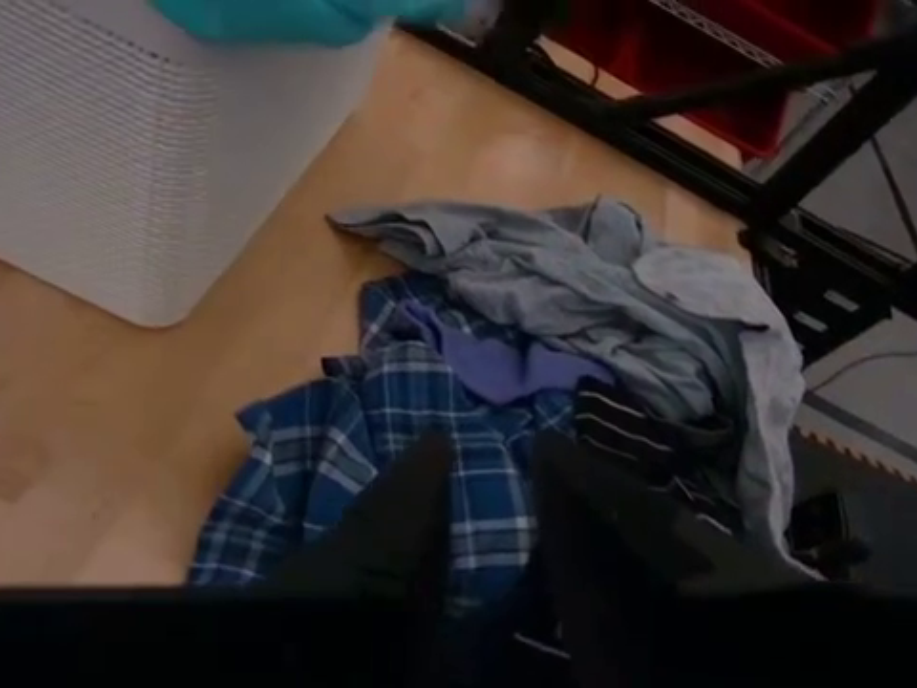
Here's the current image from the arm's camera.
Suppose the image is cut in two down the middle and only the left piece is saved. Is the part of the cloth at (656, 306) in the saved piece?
no
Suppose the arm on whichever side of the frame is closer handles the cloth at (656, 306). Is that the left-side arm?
no
